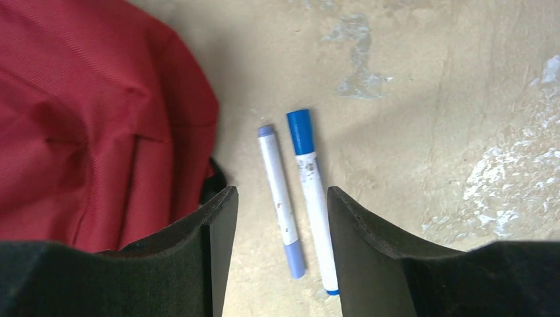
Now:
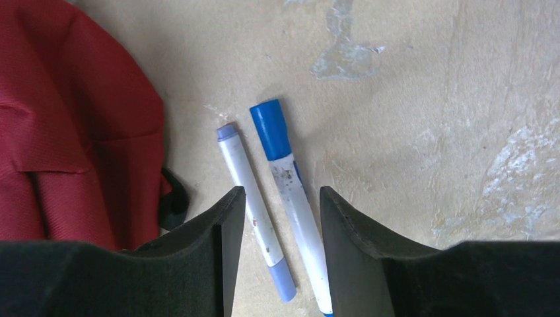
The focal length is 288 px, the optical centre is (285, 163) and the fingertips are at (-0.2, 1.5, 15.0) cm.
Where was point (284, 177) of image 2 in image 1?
[307, 169]
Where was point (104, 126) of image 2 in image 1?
[177, 115]
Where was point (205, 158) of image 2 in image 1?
[244, 151]
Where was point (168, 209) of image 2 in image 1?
[210, 188]
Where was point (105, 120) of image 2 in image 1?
[178, 111]
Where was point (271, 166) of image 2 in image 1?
[297, 160]
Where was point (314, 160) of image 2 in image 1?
[331, 159]
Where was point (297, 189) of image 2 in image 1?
[316, 180]
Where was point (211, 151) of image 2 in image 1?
[250, 146]
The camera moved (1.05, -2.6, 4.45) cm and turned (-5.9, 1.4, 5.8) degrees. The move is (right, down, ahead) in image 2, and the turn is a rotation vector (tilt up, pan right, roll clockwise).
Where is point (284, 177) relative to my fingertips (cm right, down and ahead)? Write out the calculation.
Match in image 1: (307, 169)
Lens distortion: small
Without the rotation = (307, 169) rotated by (5.9, -1.4, -5.8) degrees = (299, 137)
Shift in y = 137 - 177 = -40 px
Pixels from centre = 137 - 163 = -26 px
Depth = (focal length * move down - pixels from centre * move ahead) / shift = (288 * (-2.6) - (-26) * 4.45) / (-40) = (-748.8 - (-115.7)) / (-40) = -633.1 / (-40) = 15.8 cm
Right of the camera = (x - centre x) * depth / focal length = (284 - 285) * 15.8 / 288 = -0.1 cm
Down from the camera = (y - centre y) * depth / focal length = (177 - 163) * 15.8 / 288 = 0.8 cm
From the fingertips = (right, down, depth) - fingertips = (-0.1, 0.8, 15.8) - (-0.2, 1.5, 15.0) = (0.1, -0.7, 0.8) cm
Would closing now pinch that exact spot? maybe
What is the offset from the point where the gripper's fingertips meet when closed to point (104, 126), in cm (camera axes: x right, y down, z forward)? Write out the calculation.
Match in image 1: (177, 115)
Lens distortion: small
Without the rotation = (177, 115) rotated by (5.9, -1.4, -5.8) degrees = (161, 95)
Shift in x = 161 - 104 = 57 px
Pixels from centre = 161 - 285 = -124 px
Depth = (focal length * move right - pixels from centre * move ahead) / shift = (288 * 1.05 - (-124) * 4.45) / 57 = (302.4 - (-551.8)) / 57 = 854.2 / 57 = 15.0 cm
Right of the camera = (x - centre x) * depth / focal length = (104 - 285) * 15.0 / 288 = -9.4 cm
Down from the camera = (y - centre y) * depth / focal length = (126 - 163) * 15.0 / 288 = -1.9 cm
From the fingertips = (right, down, depth) - fingertips = (-9.4, -1.9, 15.0) - (-0.2, 1.5, 15.0) = (-9.2, -3.4, 0.0) cm
Would closing now pinch that exact spot? no
